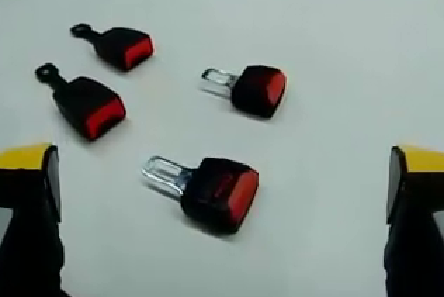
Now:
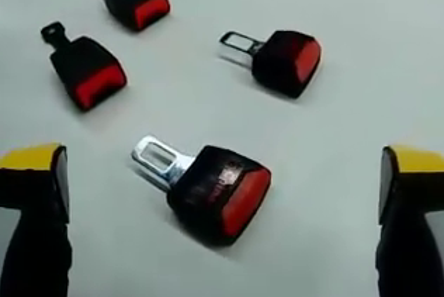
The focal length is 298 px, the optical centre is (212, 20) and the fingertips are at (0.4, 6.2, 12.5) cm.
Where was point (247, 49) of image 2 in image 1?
[225, 83]
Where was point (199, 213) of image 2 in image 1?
[208, 208]
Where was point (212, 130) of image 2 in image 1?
[205, 148]
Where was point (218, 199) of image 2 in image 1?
[222, 195]
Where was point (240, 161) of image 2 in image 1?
[235, 165]
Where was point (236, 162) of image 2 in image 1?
[232, 167]
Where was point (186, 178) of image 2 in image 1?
[192, 183]
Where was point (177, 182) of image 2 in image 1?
[186, 188]
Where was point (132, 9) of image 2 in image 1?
[122, 51]
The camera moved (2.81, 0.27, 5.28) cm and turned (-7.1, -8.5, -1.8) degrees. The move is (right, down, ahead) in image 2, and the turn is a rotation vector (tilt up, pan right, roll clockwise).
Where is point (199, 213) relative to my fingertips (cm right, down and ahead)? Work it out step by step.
Match in image 1: (208, 208)
Lens distortion: significant, but it mostly cancels in the depth
Corrected for the turn = (208, 208) rotated by (7.1, 8.5, 1.8) degrees = (246, 161)
Disparity in y = 161 − 213 = -52 px
Pixels from centre = 161 − 20 = 141 px
Depth = (focal length × move down − pixels from centre × move ahead) / disparity = (298 × 0.27 − 141 × 5.28) / (-52) = (80.46 − 744.48) / (-52) = -664.02 / (-52) = 12.8 cm
Right of the camera ≈ -0.7 cm
Down from the camera ≈ 9.8 cm
From the fingertips = (right, down, depth) − fingertips = (-0.7, 9.8, 12.8) − (0.4, 6.2, 12.5) = (-1.1, 3.6, 0.3) cm
Would the fingertips close on that exact spot? no
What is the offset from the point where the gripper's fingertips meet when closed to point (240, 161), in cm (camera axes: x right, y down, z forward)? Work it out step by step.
Match in image 1: (235, 165)
Lens distortion: too large to triangulate
Estimated depth ≈ 15.6 cm
Right of the camera ≈ 1.6 cm
Down from the camera ≈ 8.0 cm
From the fingertips = (right, down, depth) − fingertips = (1.6, 8.0, 15.6) − (0.4, 6.2, 12.5) = (1.2, 1.8, 3.1) cm
Would the fingertips close on that exact spot? no
